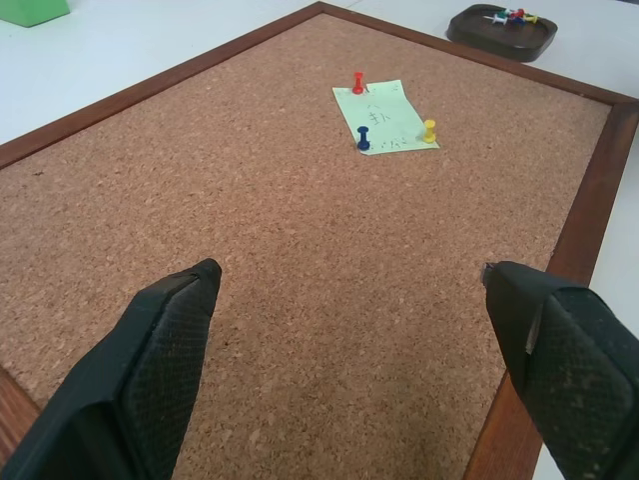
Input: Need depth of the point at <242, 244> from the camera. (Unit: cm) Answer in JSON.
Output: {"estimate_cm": 18.3}
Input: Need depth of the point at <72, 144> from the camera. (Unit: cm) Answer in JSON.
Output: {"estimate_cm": 22.4}
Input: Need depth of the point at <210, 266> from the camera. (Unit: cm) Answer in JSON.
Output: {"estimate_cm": 10.4}
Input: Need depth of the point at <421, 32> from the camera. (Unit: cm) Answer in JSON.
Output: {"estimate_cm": 36.3}
